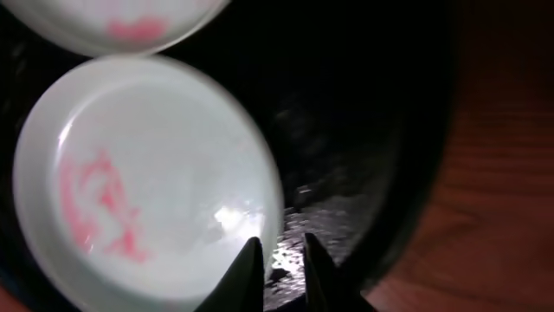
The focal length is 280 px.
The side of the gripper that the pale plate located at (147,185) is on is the left.
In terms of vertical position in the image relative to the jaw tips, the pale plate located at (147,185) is further up.
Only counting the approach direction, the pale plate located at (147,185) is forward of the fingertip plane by 9.6 centimeters.
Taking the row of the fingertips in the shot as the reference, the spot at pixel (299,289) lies below it.
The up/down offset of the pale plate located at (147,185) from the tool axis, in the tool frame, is 3.0 centimeters down.
